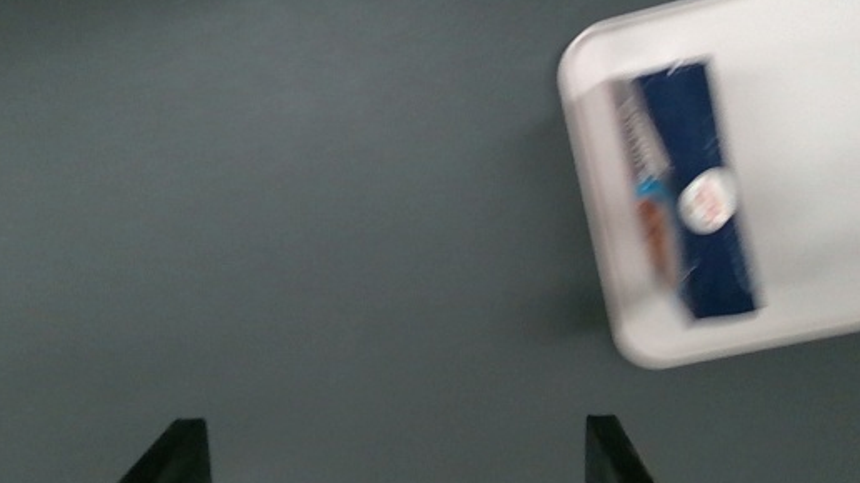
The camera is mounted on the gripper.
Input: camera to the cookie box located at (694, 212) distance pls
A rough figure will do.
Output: 36 cm
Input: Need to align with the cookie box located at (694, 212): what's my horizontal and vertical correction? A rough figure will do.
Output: 15 cm right, 2 cm up
